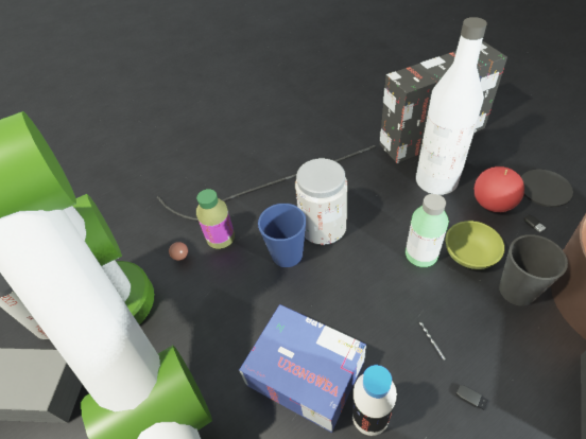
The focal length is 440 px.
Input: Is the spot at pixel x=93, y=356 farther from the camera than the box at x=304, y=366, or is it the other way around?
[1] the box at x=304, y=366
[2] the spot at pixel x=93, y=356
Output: 1
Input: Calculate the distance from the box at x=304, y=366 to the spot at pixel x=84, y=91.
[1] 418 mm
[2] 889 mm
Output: 2
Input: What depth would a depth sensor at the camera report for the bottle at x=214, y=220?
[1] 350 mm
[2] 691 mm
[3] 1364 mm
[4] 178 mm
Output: 2
